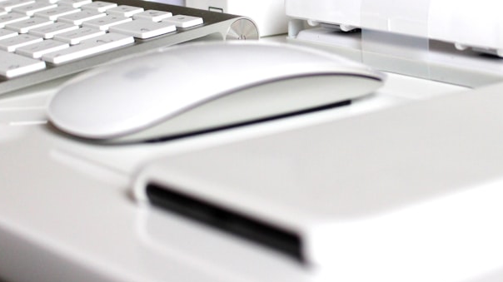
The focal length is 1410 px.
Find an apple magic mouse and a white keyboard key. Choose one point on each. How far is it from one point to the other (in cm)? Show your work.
Apple magic mouse: at (203, 91), depth ~ 41.1 cm
White keyboard key: at (90, 47), depth ~ 47.7 cm
Gap across the image ~ 4.5 cm
Depth gap = 47.7 - 41.1 = 6.6 cm
Distance = sqrt(gap across the image**2 + depth gap**2) = sqrt(4.5**2 + 6.6**2) = 8.0 cm
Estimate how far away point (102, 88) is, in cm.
41.9
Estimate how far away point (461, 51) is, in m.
0.489
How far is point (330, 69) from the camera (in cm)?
43.4
